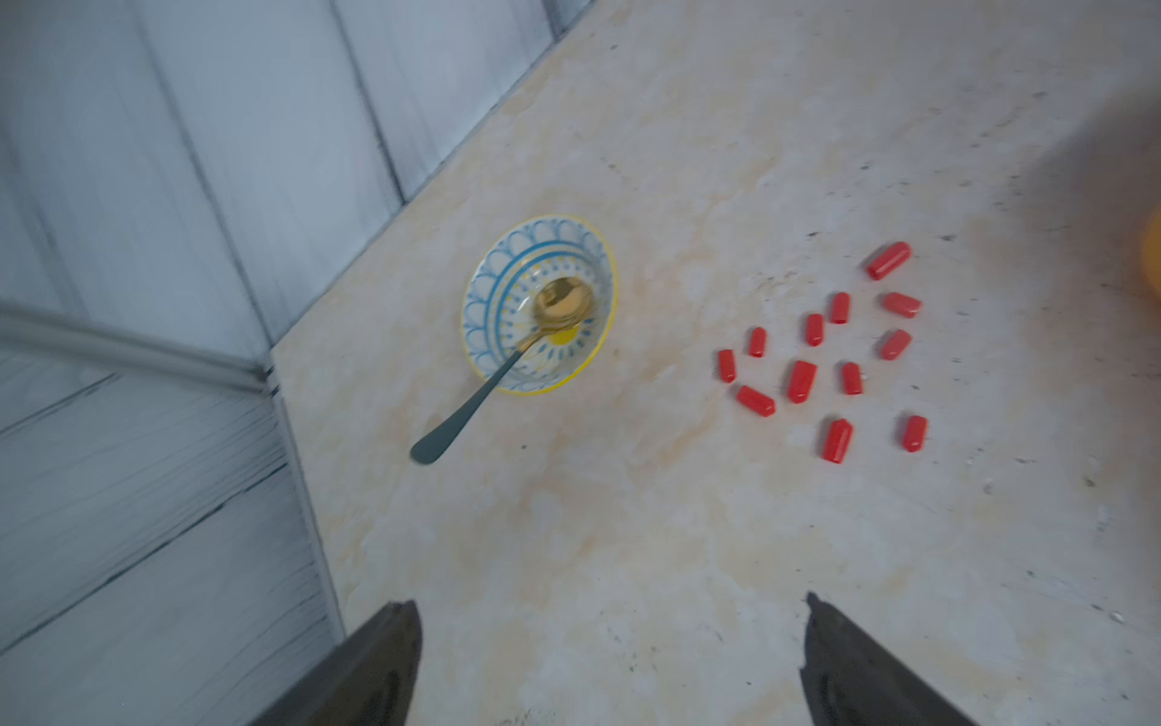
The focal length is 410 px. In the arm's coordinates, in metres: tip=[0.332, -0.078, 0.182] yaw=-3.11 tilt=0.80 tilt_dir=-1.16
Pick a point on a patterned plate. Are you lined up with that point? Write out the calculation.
Patterned plate: pixel (554, 245)
Going straight down, the gripper lands at: (694, 541)
Offset right in the image ≈ -0.082 m
Offset up in the image ≈ 0.190 m
Image right, in the arm's axes = (cos(yaw), sin(yaw)) = (cos(-3.11), sin(-3.11)) = (-1.000, -0.032)
Image up, in the arm's axes = (-sin(yaw), cos(yaw)) = (0.032, -1.000)
Move = offset right × image right + offset up × image up = -0.082 × (-1.000, -0.032) + 0.190 × (0.032, -1.000) = (0.088, -0.187) m
New position = tip + move = (0.332, -0.078) + (0.088, -0.187) = (0.420, -0.265) m
Length of the move = √(0.088² + (-0.187)²) = 0.207 m
Lined up (within 0.02 m)? 0.207 ≥ 0.02, so no
